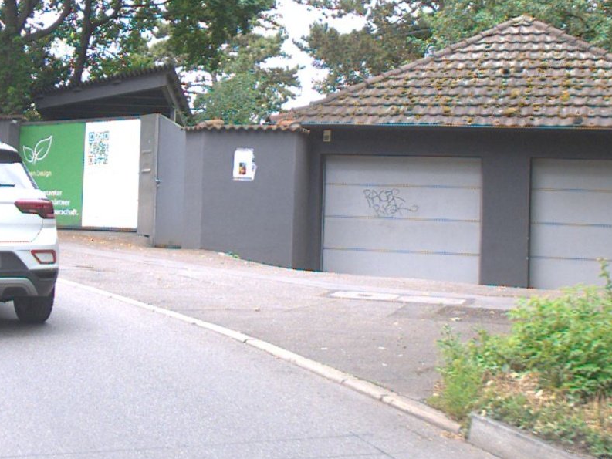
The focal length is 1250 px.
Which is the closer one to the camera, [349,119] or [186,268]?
[186,268]

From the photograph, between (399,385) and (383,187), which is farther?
(383,187)

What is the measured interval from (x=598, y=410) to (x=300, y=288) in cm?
829

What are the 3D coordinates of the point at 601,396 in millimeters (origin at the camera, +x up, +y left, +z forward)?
(-812, -1505, 6686)

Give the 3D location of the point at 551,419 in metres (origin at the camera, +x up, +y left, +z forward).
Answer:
(-0.89, -1.20, 6.41)

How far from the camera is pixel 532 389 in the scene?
728 cm

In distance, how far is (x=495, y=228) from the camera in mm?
19631

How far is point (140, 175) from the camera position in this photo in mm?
21947

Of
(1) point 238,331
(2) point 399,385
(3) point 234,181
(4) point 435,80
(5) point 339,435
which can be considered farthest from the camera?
(4) point 435,80

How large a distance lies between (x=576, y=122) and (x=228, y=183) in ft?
17.4

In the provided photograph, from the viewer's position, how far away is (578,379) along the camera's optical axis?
684 cm

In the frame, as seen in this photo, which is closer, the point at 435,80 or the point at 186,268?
the point at 186,268

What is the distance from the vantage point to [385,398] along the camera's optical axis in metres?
7.81

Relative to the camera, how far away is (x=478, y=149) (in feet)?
64.5

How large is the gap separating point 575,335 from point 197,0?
74.7 feet

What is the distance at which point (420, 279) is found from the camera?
1689 cm

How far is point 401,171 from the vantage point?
2030 centimetres

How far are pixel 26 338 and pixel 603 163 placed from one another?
39.4 feet

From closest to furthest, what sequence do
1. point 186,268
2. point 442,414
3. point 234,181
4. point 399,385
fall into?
point 442,414
point 399,385
point 186,268
point 234,181

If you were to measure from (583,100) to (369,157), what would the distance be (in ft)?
11.1

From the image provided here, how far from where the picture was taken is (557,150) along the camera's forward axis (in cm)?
1938

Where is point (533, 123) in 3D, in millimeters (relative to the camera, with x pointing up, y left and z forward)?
(1539, -3397, 19193)

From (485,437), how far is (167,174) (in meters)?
14.9
